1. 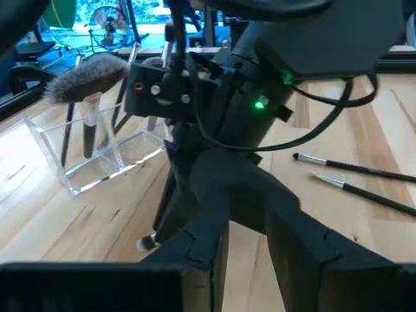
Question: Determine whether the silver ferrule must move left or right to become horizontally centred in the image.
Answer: left

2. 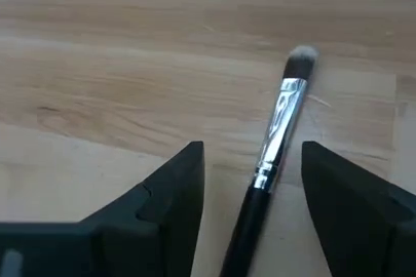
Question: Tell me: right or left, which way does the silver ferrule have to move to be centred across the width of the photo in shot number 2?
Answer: left

